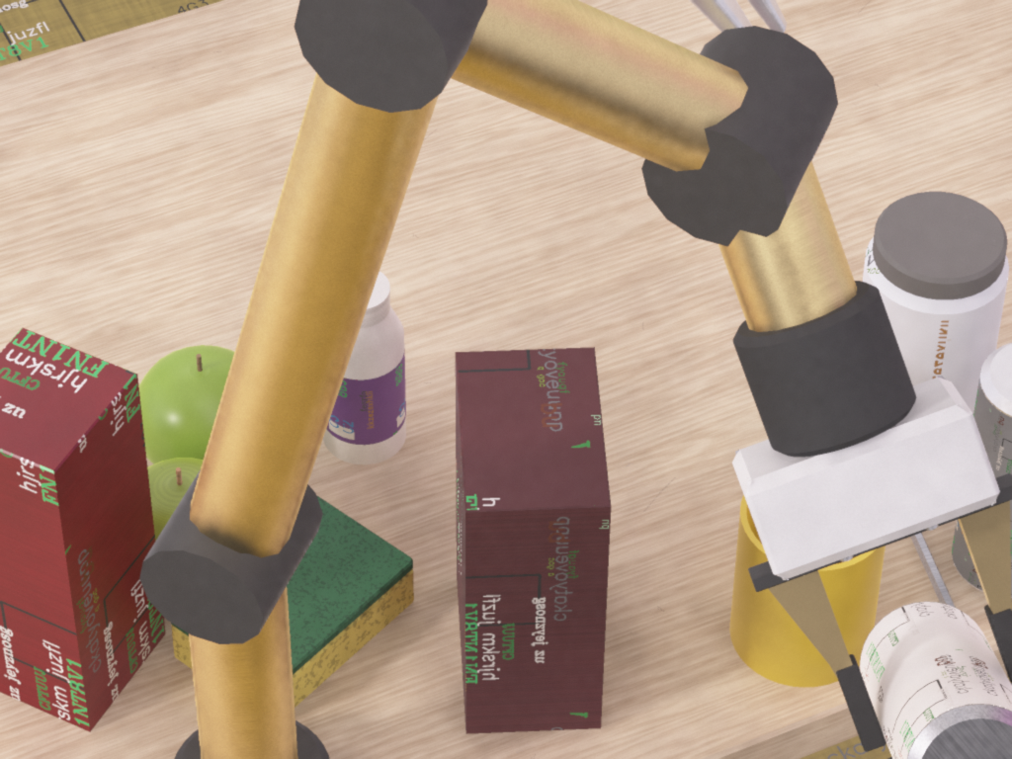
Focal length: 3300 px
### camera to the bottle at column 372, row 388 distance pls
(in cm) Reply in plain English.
I'd say 163 cm.

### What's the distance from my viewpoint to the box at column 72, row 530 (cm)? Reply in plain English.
Depth: 145 cm.

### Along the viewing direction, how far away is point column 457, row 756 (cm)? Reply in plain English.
Somewhere near 154 cm.

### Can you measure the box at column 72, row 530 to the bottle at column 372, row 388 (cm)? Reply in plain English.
Around 22 cm.

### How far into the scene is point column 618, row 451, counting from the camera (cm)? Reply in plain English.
Around 168 cm.

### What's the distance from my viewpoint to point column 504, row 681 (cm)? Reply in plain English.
Looks like 152 cm.

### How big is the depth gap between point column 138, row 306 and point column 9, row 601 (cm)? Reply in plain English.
Estimated 24 cm.

